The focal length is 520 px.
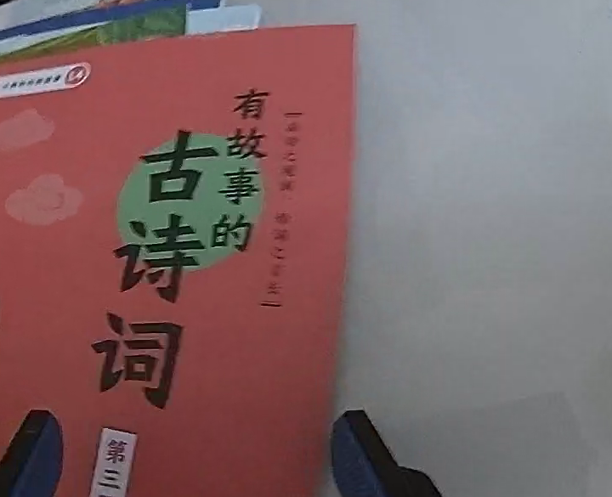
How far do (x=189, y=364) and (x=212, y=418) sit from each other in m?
0.016

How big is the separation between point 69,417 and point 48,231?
61 mm

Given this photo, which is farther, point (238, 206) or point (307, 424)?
point (238, 206)

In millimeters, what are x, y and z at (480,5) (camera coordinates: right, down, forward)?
(64, -84, 161)

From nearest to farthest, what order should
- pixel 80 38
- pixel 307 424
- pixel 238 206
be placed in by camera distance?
pixel 307 424
pixel 238 206
pixel 80 38

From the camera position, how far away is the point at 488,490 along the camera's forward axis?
10.9cm

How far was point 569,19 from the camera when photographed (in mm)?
148

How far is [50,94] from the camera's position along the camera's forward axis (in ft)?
0.579

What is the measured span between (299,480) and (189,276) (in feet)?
0.207

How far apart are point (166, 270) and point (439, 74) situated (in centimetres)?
10.4

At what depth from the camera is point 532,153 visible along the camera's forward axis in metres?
0.137

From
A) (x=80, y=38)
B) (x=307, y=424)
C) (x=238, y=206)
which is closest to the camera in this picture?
(x=307, y=424)

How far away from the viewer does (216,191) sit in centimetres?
15.2

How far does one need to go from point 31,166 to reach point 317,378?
0.403ft

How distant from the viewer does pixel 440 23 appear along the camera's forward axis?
0.537ft

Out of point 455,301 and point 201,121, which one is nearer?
point 455,301

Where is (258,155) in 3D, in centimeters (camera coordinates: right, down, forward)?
(-1.4, -2.8, 15.5)

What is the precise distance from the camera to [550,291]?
4.80 inches

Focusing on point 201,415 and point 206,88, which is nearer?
point 201,415

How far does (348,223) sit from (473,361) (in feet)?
0.164

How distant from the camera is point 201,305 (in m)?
0.139

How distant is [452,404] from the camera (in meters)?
0.120

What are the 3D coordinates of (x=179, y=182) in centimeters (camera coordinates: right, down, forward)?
(-3.8, -2.0, 15.4)
